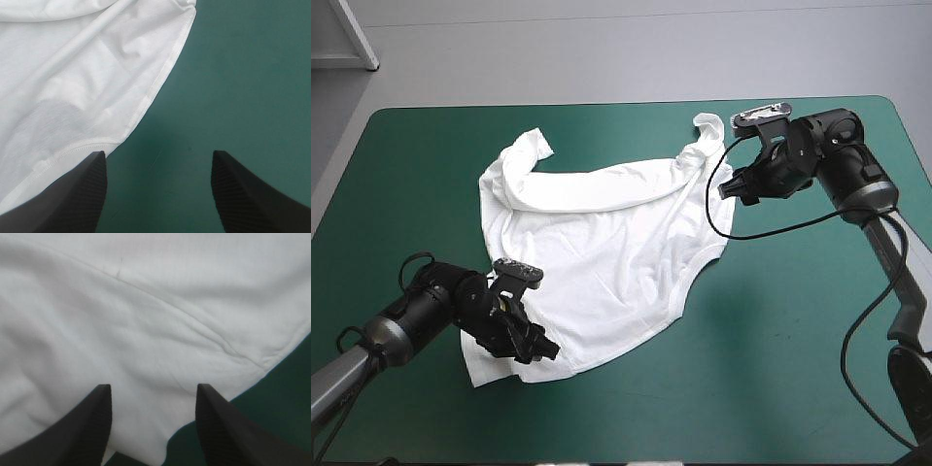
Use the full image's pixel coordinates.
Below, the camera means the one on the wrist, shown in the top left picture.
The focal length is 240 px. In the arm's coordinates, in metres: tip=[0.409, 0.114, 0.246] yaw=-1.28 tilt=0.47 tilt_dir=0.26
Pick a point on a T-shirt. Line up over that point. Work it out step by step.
T-shirt: at (73, 73)
Going straight down, the gripper lands at: (152, 147)
Error right in the image: about -0.093 m
Error up in the image: about 0.083 m
Image right, in the arm's axes = (cos(yaw), sin(yaw)) = (cos(-1.28), sin(-1.28)) = (0.287, -0.958)
Image up, in the arm's axes = (-sin(yaw), cos(yaw)) = (0.958, 0.287)
Move = error right * image right + error up * image up = -0.093 * (0.287, -0.958) + 0.083 * (0.958, 0.287) = (0.053, 0.113) m
Goal = tip + move = (0.409, 0.114) + (0.053, 0.113) = (0.462, 0.227) m
Distance to move = sqrt(0.053^2 + 0.113^2) = 0.125 m
Lined up before moving (within 0.02 m)? 0.125 >= 0.02, so no
